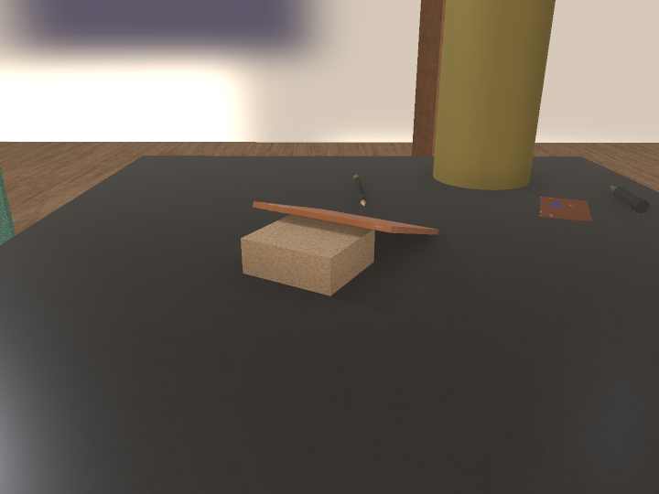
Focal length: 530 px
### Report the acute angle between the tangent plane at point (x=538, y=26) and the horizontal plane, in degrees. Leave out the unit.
90

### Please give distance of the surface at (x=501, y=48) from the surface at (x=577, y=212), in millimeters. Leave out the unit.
217

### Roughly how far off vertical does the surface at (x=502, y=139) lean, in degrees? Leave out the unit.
0

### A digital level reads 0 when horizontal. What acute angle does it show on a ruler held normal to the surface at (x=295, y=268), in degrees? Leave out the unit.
0

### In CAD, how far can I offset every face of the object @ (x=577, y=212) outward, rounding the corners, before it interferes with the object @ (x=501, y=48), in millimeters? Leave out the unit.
46

